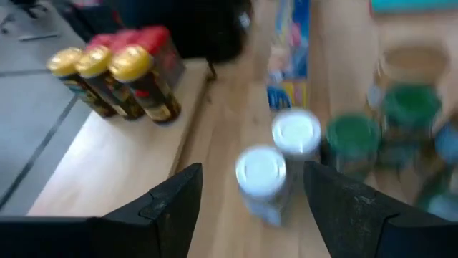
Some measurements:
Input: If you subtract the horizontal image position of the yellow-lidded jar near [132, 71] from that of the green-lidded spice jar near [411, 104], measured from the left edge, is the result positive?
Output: yes
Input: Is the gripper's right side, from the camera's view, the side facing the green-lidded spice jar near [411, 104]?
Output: yes
